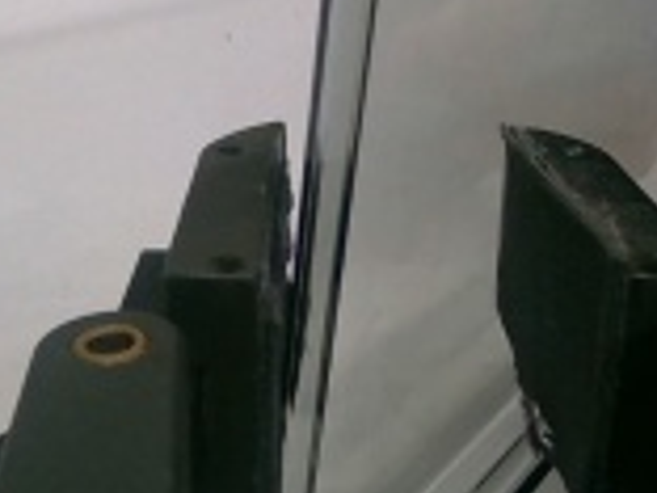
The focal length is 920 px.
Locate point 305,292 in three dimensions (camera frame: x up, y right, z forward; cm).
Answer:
(-0.4, -0.2, 9.0)

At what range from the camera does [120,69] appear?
0.25 metres

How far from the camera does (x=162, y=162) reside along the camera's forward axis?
9.20 inches

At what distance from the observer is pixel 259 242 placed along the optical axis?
0.08 metres

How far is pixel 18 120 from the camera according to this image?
0.22 m

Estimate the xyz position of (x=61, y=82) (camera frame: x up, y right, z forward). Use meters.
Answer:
(0.043, -0.071, 0.237)

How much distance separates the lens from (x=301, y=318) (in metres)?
0.09

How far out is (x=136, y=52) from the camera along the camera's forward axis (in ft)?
0.85

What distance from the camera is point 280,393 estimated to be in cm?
8.6

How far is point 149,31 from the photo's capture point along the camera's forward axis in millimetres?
268

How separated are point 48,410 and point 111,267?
0.475ft

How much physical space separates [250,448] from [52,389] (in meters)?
0.02

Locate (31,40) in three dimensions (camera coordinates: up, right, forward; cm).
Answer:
(5.6, -8.1, 24.3)

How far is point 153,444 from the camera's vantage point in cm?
6.1

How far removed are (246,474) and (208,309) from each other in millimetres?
16
